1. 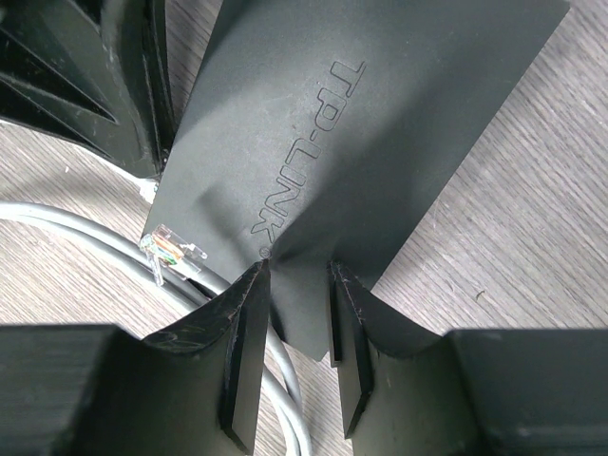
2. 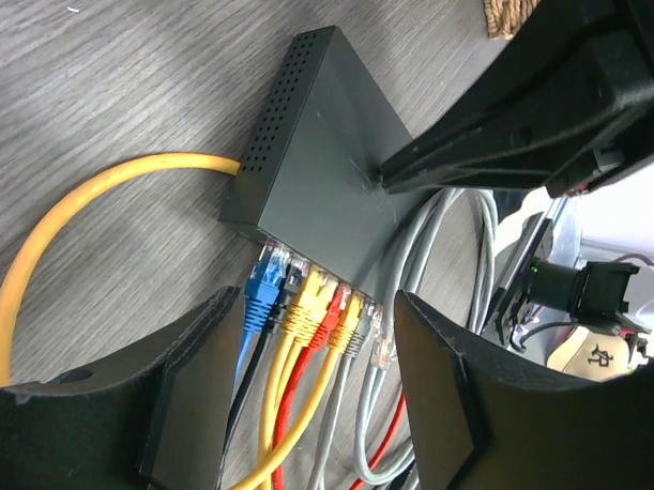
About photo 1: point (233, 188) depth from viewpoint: 149 mm.
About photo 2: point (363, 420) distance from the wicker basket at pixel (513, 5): 331 mm.
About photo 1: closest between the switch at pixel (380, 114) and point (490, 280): The switch at pixel (380, 114).
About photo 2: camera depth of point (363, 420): 272 mm.
